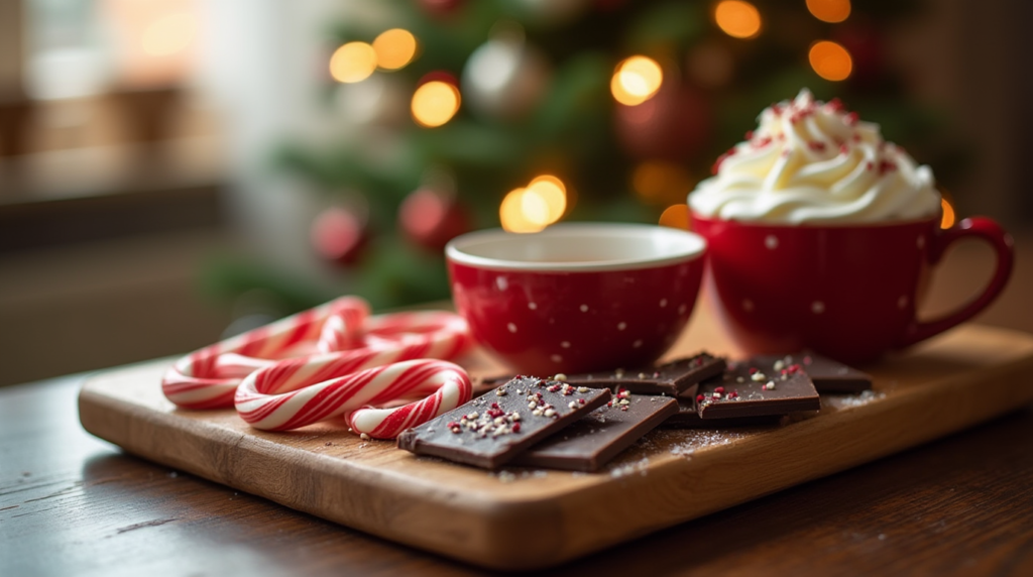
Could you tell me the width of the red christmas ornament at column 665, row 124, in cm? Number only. 6.5
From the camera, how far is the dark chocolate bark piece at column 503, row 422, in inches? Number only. 23.1
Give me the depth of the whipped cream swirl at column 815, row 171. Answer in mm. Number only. 691
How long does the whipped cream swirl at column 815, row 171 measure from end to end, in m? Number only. 0.095
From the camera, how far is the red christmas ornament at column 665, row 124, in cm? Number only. 108.5
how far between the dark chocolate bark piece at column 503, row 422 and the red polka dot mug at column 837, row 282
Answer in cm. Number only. 18.3
